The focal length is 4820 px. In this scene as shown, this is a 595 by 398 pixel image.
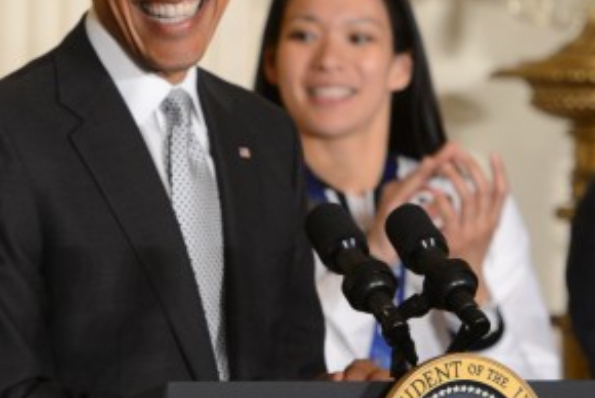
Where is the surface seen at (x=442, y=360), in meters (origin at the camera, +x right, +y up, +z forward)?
(0.13, -0.14, 4.24)

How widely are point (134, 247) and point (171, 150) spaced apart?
0.90 ft

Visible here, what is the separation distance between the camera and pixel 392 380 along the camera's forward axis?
169 inches

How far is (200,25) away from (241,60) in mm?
4892

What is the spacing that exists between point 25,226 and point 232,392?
2.63ft

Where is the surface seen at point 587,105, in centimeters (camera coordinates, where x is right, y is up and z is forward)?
(56, 18, 934)

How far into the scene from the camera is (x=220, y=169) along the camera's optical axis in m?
5.32

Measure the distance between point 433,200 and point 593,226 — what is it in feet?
1.24

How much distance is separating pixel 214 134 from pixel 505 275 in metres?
2.63

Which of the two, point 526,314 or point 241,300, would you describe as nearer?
point 241,300

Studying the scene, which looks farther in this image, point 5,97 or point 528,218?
point 528,218

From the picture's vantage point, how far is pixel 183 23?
16.9 ft

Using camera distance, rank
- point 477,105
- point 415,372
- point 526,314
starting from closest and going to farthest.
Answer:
point 415,372
point 526,314
point 477,105

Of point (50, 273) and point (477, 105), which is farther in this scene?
point (477, 105)

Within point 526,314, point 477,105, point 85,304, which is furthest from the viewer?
point 477,105

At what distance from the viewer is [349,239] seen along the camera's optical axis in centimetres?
462

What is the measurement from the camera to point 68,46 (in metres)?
5.27

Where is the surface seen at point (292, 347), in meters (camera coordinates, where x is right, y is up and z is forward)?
(-0.01, -0.17, 5.37)

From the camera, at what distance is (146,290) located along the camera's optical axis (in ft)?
16.5

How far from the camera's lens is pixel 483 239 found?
7654mm

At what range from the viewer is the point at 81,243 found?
499 cm

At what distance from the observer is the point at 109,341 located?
5.00m

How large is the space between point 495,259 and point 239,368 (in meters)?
2.84
